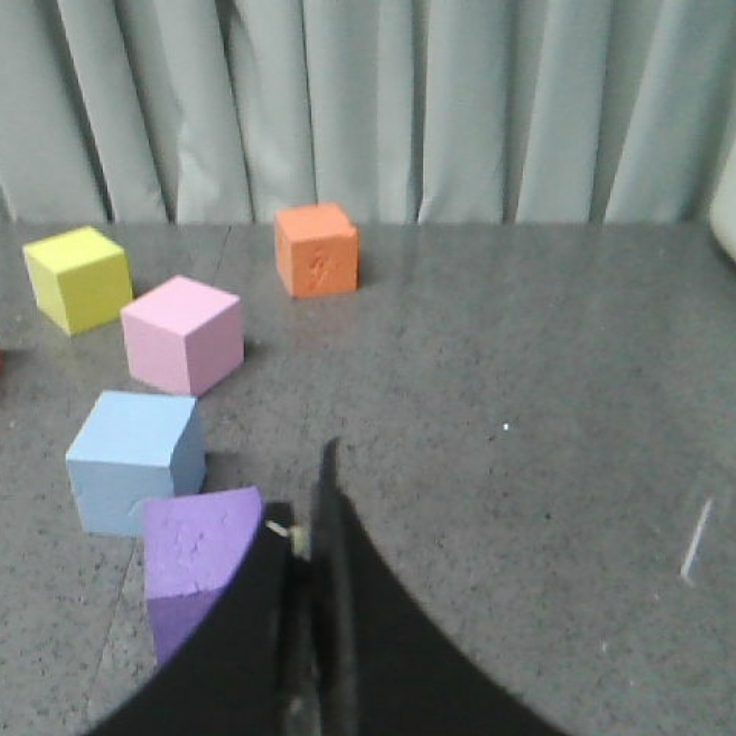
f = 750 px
Prompt: Would moving right or moving left take the gripper away from the purple cube at pixel (198, 535)?
Response: right

Prompt: Tell me if the fingertips are on the left or right side of the smooth blue block at pixel (137, 451) as seen in the image.
Response: right

Prompt: Does pushing the gripper 19 inches ahead make its fingertips overshoot the purple cube at pixel (198, 535)? Yes or no?
Response: yes

